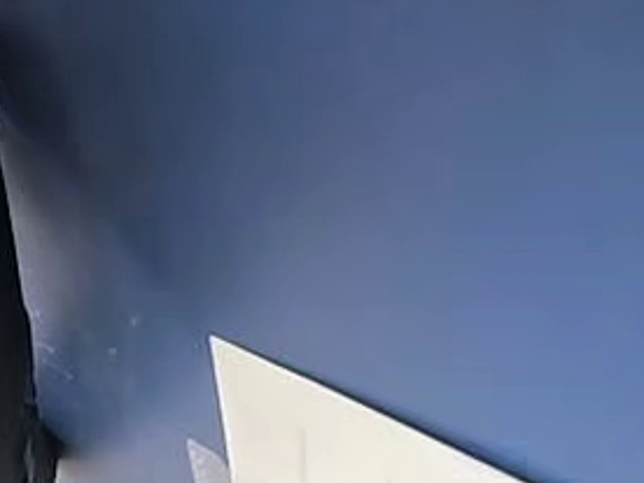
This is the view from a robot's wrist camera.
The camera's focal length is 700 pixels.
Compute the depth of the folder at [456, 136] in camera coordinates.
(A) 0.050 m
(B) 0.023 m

A

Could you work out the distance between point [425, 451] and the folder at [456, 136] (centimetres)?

2.8 cm.

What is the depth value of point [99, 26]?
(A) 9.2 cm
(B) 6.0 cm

B

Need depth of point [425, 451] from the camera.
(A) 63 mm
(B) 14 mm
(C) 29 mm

A

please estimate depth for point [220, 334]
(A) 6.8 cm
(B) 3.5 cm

A

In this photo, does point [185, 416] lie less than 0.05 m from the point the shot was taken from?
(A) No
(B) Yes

A

